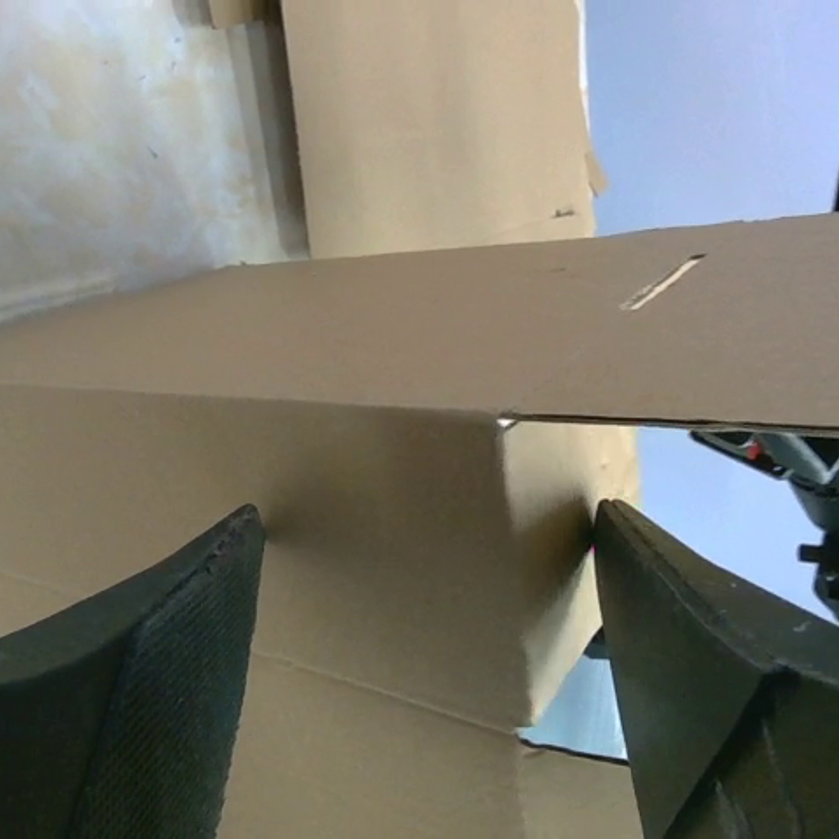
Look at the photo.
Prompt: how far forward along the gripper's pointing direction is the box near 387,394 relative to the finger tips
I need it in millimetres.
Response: The box near 387,394 lies ahead of the gripper tips, along the gripper axis, by 6 millimetres.

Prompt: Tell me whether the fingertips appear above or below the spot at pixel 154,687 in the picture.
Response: The fingertips appear above the spot at pixel 154,687 in the picture.

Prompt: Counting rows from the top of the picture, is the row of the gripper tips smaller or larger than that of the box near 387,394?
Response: The row number is larger for the gripper tips.

